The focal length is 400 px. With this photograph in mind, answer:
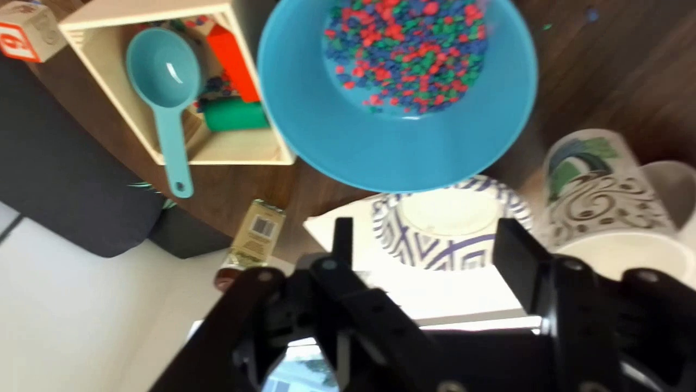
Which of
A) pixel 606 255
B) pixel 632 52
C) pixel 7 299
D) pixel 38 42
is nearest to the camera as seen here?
pixel 606 255

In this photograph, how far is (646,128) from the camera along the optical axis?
12.34 inches

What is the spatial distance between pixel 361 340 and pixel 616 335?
0.06m

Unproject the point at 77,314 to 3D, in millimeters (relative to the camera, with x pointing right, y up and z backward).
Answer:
(-1105, -475, -1617)

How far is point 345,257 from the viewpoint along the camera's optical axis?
129mm

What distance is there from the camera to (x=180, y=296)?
82.35 inches

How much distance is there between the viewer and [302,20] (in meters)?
0.26

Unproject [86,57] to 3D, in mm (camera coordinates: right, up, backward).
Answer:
(-189, 100, -286)

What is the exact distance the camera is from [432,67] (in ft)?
0.97

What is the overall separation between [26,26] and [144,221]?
156.6cm

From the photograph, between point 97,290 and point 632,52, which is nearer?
point 632,52

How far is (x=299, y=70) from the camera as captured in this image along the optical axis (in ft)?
0.97

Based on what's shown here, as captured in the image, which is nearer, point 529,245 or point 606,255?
point 529,245

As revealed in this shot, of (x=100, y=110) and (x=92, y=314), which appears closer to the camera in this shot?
(x=100, y=110)

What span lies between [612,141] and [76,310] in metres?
1.92

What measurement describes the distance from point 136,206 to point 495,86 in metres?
1.69

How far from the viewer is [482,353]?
0.09 meters

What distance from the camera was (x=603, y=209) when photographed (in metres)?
0.25

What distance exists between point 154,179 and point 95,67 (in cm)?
21.8

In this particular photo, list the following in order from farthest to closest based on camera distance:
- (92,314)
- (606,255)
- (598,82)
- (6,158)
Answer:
(92,314) > (6,158) > (598,82) > (606,255)

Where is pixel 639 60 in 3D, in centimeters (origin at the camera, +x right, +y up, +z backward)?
(19.9, 9.5, -27.6)

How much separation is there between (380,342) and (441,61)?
0.25 metres

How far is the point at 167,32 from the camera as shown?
0.30 metres
